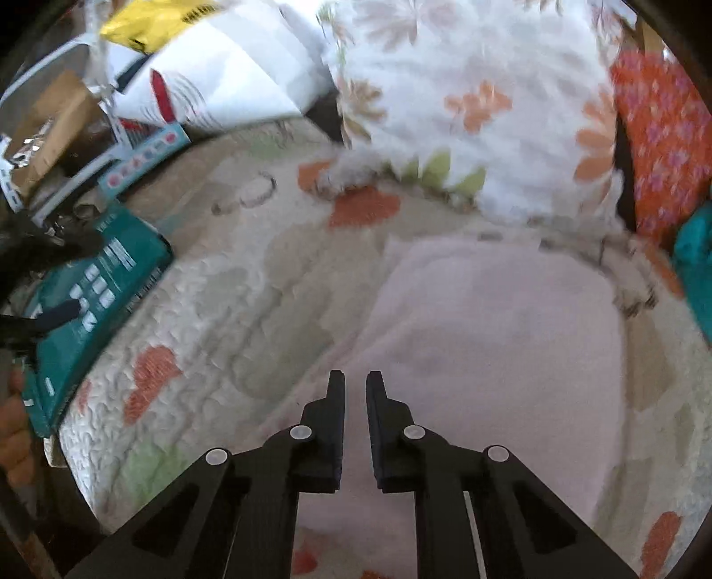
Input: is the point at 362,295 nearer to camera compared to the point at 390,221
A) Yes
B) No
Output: A)
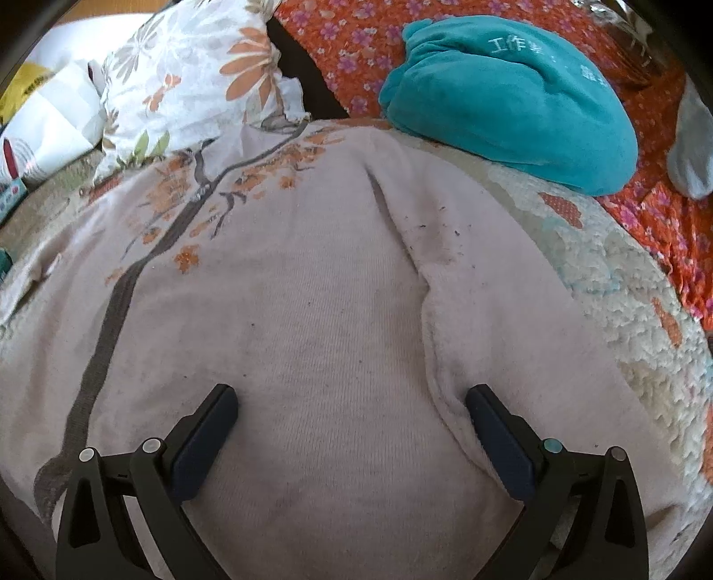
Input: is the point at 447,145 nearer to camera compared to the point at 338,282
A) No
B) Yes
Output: A)
